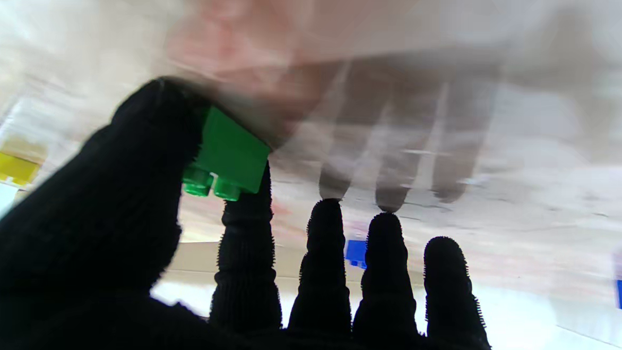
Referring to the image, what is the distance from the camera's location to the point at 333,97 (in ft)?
0.256

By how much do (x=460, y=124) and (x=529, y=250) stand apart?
0.154 meters

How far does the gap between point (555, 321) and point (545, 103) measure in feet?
1.441

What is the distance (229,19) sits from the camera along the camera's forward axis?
6.1 centimetres

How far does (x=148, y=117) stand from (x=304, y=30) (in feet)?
0.145

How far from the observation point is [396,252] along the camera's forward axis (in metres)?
0.143

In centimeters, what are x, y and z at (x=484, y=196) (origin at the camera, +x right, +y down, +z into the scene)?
(7.0, 0.9, 11.7)

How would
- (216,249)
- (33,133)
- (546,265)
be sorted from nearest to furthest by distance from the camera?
(33,133), (546,265), (216,249)

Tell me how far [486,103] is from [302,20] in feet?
0.152

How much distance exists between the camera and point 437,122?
0.259 ft

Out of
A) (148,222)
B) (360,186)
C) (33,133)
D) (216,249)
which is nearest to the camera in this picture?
(148,222)

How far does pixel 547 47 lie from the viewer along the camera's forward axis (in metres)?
0.051

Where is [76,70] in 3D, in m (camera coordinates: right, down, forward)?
(-0.077, -0.034, 0.093)

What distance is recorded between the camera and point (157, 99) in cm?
7.8

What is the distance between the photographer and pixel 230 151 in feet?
0.332

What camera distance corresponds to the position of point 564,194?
10.1cm

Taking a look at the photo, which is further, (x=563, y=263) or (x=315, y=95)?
(x=563, y=263)

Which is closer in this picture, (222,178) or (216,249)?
(222,178)

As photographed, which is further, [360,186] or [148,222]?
[360,186]

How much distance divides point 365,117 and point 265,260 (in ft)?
0.245

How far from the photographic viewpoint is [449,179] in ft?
0.362

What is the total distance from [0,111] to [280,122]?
165 mm

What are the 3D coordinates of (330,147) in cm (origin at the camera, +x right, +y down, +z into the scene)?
(0.7, -1.0, 10.5)
